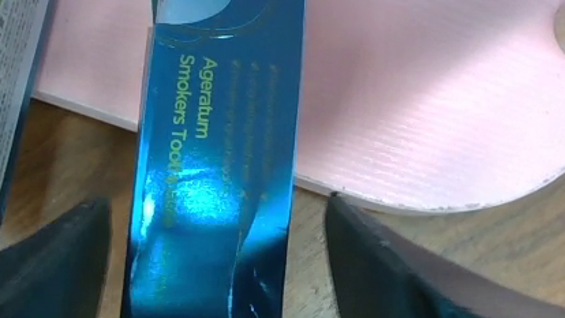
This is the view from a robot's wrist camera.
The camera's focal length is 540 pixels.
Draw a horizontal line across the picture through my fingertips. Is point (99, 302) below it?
Yes.
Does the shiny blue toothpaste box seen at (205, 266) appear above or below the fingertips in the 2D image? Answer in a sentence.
The shiny blue toothpaste box seen at (205, 266) appears below the fingertips in the 2D image.
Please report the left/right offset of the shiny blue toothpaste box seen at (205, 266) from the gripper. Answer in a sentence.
Taken left-right from the claw, the shiny blue toothpaste box seen at (205, 266) is located 0.2 cm to the left.
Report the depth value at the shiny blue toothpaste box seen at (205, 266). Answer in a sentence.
The depth at the shiny blue toothpaste box seen at (205, 266) is 12.5 cm.
